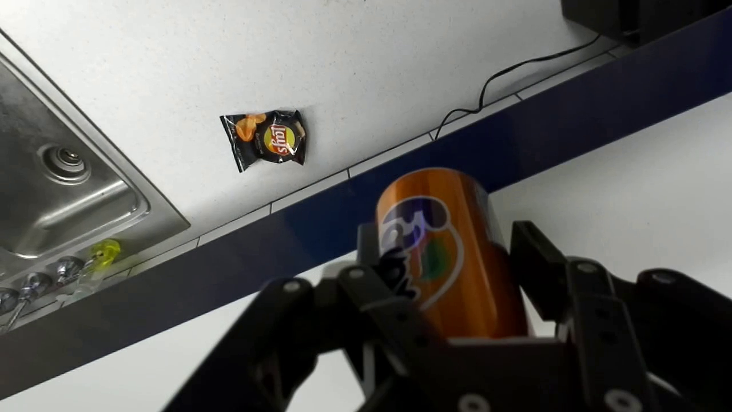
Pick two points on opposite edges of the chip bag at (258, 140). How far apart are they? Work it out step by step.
Physical span ≈ 15.6 cm
Opposite edges: (230, 144), (305, 134)
Span in pixels = √((305 - 230)² + (144 - 134)²) = 76 px
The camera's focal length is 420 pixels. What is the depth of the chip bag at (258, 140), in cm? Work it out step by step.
Distance = focal length · physical span / span in pixels = 420 · 15.6 / 76 = 86.2 cm
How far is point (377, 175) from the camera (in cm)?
26.9
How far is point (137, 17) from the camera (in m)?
0.725
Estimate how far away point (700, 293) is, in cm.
11.2
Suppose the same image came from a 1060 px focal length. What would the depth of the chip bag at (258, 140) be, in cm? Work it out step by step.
Distance = focal length · physical span / span in pixels = 1060 · 15.6 / 76 = 217.6 cm
